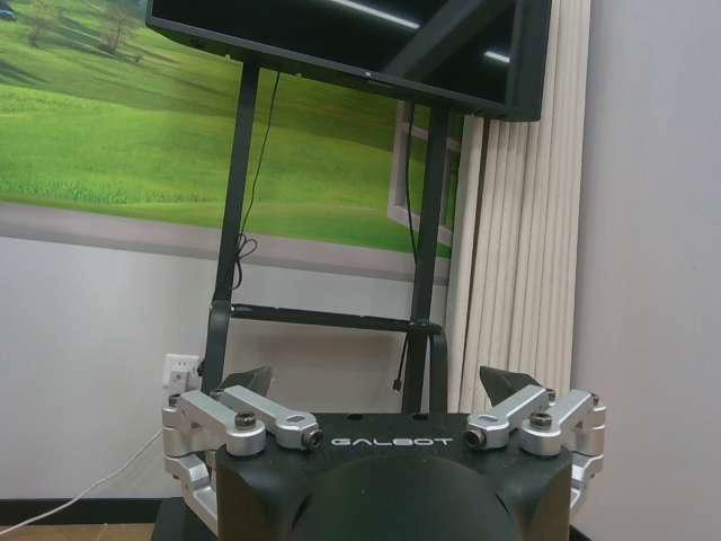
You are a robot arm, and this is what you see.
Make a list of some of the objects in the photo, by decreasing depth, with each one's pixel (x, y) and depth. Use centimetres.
beige curtain: [512, 287]; 122.3 cm
black power cable: [246, 245]; 119.7 cm
black tv stand: [420, 333]; 118.3 cm
white power outlet: [179, 375]; 112.7 cm
green landscape mural: [101, 112]; 111.3 cm
black television: [483, 58]; 110.4 cm

